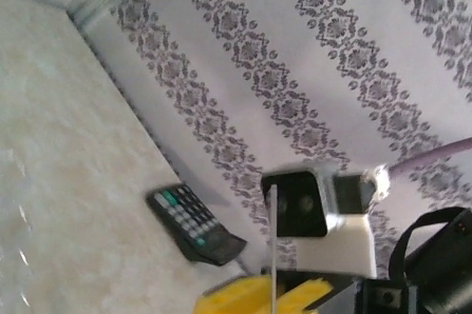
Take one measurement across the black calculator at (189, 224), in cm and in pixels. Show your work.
Physical span ~ 14.0 cm
Edges: (154, 191), (228, 261)
Span in pixels = sqrt((228 - 154)**2 + (261 - 191)**2) = 102 px
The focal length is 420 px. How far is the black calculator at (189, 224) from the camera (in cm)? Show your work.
Depth = focal length * physical span / span in pixels = 420 * 14.0 / 102 = 57.6 cm
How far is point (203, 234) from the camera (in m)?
0.587
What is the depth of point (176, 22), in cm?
71.4
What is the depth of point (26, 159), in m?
0.417
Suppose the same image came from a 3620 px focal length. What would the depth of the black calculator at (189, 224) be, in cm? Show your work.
Depth = focal length * physical span / span in pixels = 3620 * 14.0 / 102 = 496.9 cm
